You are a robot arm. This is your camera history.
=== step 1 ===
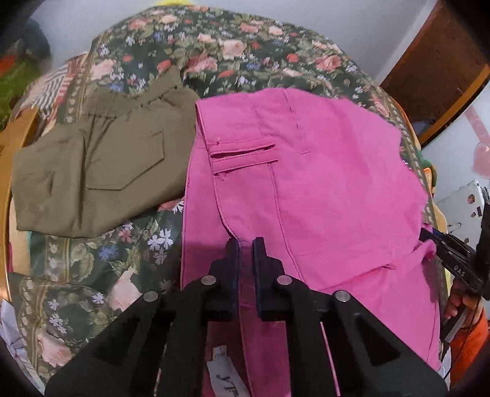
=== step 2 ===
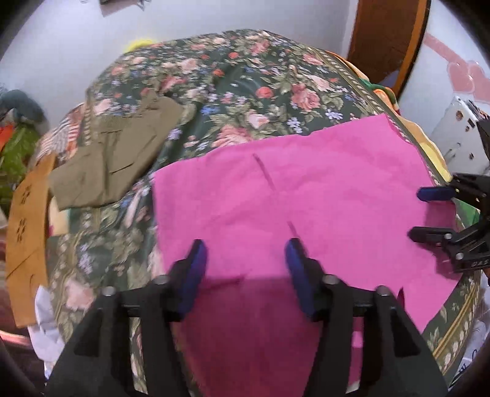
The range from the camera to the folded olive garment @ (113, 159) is 0.295m.
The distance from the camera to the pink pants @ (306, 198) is 0.155m.
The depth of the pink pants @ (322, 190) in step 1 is 0.136m.
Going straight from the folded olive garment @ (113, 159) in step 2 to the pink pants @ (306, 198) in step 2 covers 0.347m.
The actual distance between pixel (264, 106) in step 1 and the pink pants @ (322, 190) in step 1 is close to 0.081m.
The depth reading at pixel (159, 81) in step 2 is 0.374m.
